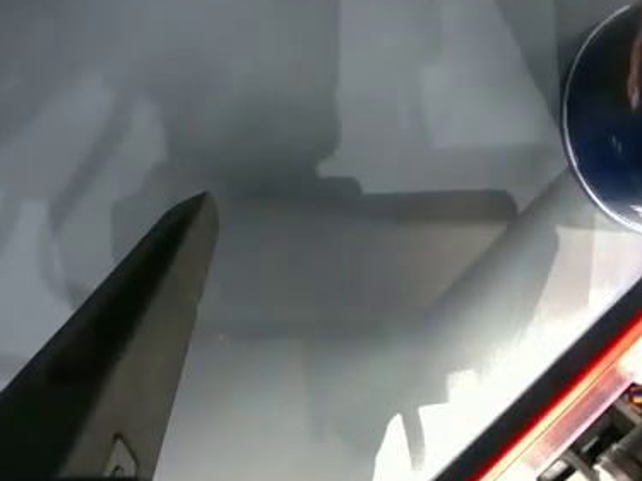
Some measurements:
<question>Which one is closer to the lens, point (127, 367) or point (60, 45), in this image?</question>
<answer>point (127, 367)</answer>
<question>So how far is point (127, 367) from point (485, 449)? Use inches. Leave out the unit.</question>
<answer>4</answer>
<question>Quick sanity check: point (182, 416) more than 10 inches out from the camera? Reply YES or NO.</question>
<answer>NO</answer>
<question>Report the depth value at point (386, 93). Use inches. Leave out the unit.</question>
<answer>6</answer>
